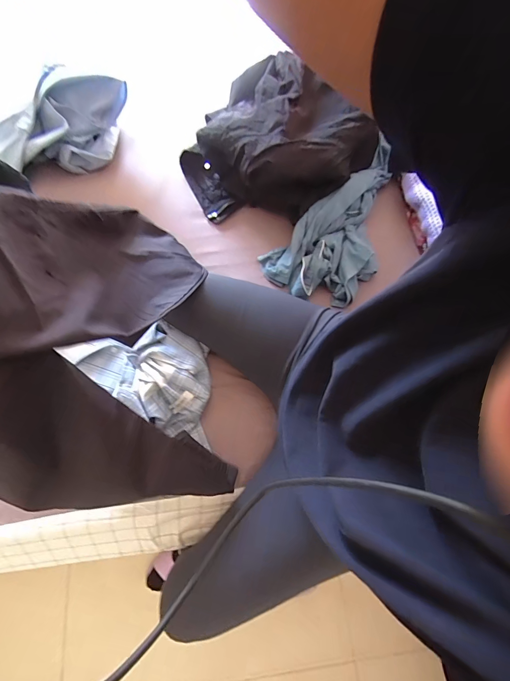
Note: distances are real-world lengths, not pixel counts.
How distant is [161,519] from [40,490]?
28.1 centimetres

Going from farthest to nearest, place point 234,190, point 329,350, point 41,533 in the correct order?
point 234,190 > point 41,533 > point 329,350

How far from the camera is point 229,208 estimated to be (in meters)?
0.812

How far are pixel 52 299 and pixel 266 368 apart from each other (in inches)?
14.76

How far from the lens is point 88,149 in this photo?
82.3 centimetres

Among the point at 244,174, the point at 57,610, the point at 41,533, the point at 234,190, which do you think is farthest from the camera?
the point at 57,610

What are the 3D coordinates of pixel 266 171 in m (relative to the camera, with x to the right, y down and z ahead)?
(0.024, -0.358, 0.666)

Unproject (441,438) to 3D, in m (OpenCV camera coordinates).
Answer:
(0.118, 0.062, 0.198)

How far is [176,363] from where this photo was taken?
61.2 cm

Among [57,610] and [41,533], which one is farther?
[57,610]

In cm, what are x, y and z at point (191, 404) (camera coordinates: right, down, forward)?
(-12.3, 12.4, 60.2)

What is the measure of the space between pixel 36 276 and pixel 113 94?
721 millimetres

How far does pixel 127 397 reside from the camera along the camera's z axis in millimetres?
575

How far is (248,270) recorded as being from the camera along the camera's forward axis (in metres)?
0.756

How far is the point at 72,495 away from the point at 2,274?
283mm

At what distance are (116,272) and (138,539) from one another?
19.59 inches

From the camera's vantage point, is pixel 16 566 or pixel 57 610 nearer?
pixel 16 566

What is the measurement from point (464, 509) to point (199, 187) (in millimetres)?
887

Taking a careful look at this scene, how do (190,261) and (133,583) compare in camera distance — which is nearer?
(190,261)

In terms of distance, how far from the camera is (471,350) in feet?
0.552

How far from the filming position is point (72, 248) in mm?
437

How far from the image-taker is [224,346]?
0.617m

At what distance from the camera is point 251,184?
0.696 metres
